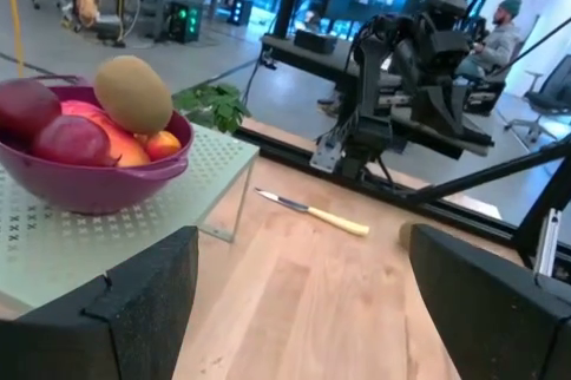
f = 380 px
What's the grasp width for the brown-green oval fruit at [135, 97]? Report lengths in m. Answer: 0.049 m
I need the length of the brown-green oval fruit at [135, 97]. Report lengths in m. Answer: 0.069 m
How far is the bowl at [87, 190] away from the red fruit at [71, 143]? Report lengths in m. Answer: 0.033 m
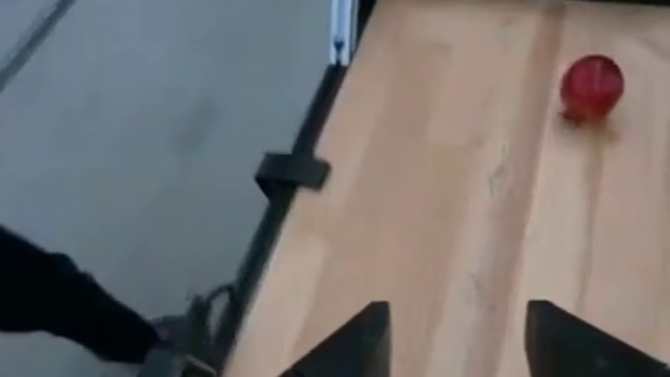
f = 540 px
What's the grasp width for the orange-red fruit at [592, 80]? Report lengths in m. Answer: 0.045 m
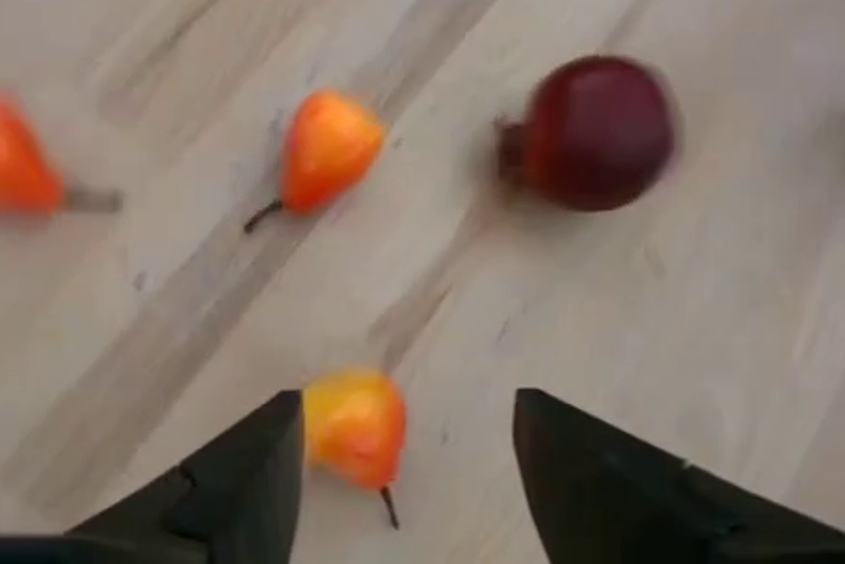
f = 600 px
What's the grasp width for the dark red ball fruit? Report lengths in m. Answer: 0.044 m
